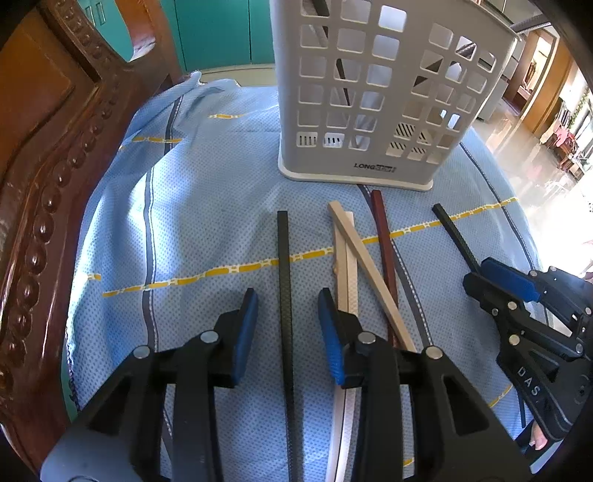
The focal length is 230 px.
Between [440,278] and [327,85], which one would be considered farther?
[440,278]

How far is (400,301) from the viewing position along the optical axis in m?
0.126

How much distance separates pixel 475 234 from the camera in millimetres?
147

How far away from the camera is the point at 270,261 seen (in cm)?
13.5

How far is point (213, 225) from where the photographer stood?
0.143 metres

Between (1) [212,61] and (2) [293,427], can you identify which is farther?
(1) [212,61]

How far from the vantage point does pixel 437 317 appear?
0.393 ft

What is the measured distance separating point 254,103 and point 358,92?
0.140 meters

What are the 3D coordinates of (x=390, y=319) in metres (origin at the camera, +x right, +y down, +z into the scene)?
(0.060, 0.046, 0.117)

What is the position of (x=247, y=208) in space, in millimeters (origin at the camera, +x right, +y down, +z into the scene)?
(-27, -21, 151)

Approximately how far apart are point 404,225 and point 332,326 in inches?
4.06

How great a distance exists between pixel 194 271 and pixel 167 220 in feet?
0.151

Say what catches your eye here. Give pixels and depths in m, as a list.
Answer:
- black chopstick [282, 267]: 0.133 m
- white slotted utensil holder [381, 95]: 0.100 m

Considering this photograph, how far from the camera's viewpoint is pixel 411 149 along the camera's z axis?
0.133 metres

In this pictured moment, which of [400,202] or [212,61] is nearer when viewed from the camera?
[400,202]

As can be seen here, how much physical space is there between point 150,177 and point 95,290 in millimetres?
103

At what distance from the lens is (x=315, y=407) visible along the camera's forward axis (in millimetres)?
98

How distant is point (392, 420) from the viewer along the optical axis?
0.041m
